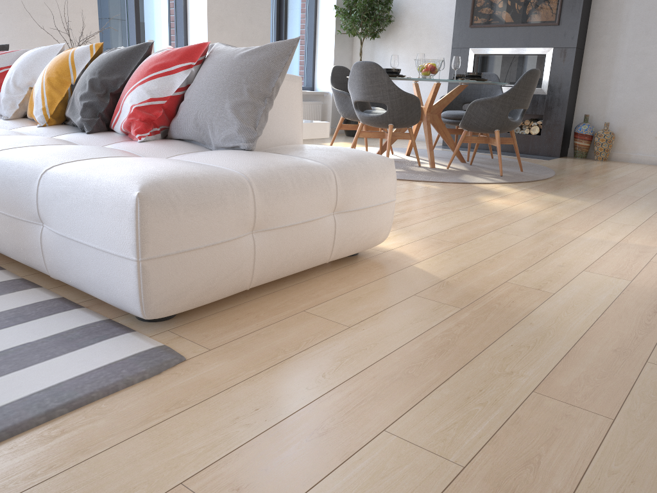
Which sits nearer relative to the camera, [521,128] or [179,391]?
[179,391]

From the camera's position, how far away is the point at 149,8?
6184mm

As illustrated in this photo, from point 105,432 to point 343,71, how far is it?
17.8 ft

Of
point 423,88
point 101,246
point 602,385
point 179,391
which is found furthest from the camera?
point 423,88

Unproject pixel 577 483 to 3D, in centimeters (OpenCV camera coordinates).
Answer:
(45, 43, 104)

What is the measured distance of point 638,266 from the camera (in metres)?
2.42

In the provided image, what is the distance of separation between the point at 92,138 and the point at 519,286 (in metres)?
1.81

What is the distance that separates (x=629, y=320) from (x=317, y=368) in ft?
3.52

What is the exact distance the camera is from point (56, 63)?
278 centimetres

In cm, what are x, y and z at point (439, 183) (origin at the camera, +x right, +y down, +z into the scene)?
(85, -49, 437)

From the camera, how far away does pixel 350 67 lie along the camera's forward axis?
8422mm

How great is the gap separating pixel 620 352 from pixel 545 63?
567 centimetres

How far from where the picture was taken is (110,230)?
4.85 ft

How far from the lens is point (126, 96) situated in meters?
2.38

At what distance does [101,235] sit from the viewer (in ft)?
4.95

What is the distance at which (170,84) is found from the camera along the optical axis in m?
2.31

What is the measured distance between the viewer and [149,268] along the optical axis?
1463mm

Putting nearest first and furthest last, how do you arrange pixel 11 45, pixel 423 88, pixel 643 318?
pixel 643 318 → pixel 11 45 → pixel 423 88

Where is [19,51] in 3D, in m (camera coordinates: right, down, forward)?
(-1.88, -1.19, 3.47)

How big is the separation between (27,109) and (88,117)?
0.77 metres

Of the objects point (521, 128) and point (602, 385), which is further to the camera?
point (521, 128)

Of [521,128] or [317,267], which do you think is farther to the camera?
[521,128]

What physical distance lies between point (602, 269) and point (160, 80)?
77.6 inches
